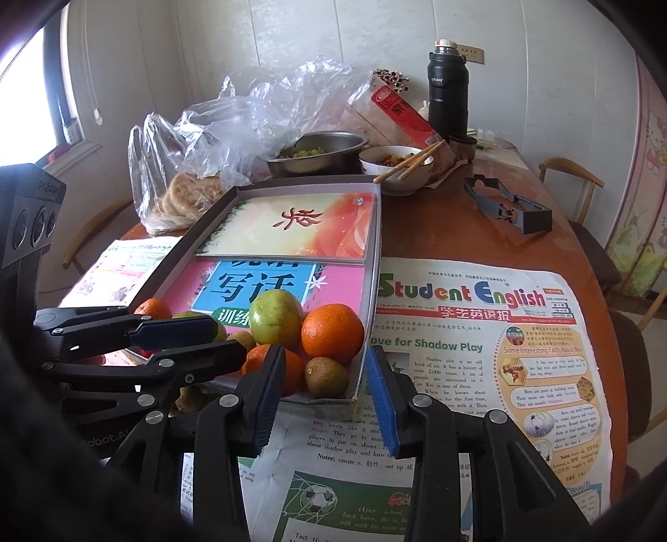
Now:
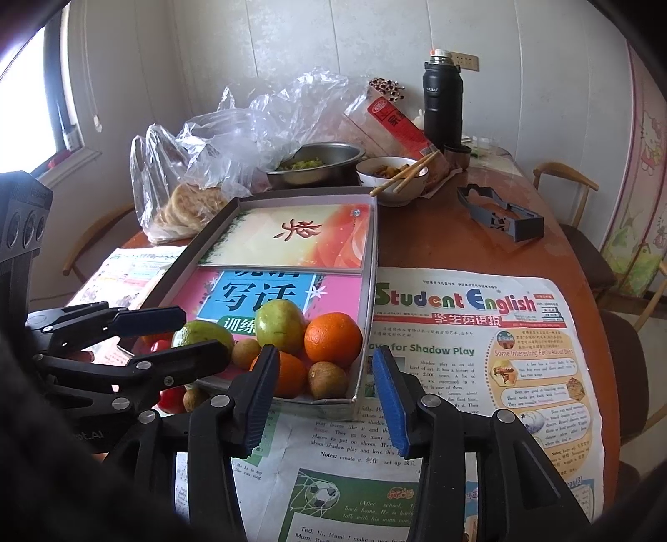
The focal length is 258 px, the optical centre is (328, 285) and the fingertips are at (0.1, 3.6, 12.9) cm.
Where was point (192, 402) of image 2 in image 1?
[184, 399]
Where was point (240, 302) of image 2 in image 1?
[236, 293]
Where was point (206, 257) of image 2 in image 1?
[203, 246]
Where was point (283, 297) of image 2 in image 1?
[281, 287]
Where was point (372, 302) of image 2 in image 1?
[374, 294]
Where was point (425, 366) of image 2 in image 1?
[431, 362]
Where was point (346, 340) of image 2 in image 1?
[346, 333]
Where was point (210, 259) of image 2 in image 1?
[207, 249]
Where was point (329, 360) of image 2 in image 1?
[327, 355]
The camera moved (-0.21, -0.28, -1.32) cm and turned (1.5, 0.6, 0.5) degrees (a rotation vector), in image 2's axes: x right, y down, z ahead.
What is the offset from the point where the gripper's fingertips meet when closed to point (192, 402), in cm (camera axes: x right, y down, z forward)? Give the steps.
Match in image 1: (184, 399)
Lens distortion: too large to triangulate
Depth ≈ 15.9 cm
Right of the camera ≈ -10.2 cm
Down from the camera ≈ 8.8 cm
Offset = (right, down, depth) − fingertips = (-10.2, 8.8, 15.9) − (0.1, 3.6, 12.9) = (-10.3, 5.2, 3.0) cm
Between the fingers? no
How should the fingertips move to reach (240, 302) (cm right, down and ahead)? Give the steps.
Match in image 1: (236, 293)
Lens distortion: small
With the camera's turn undone = (236, 293) rotated by (-1.5, -0.6, -0.5) degrees = (233, 301)
Shift in x = 233 − 240 = -7 px, too small to triangulate
Depth ≈ 24.6 cm
Right of the camera ≈ -8.7 cm
Down from the camera ≈ 1.8 cm
Offset = (right, down, depth) − fingertips = (-8.7, 1.8, 24.6) − (0.1, 3.6, 12.9) = (-8.8, -1.8, 11.7) cm
Between the fingers? no
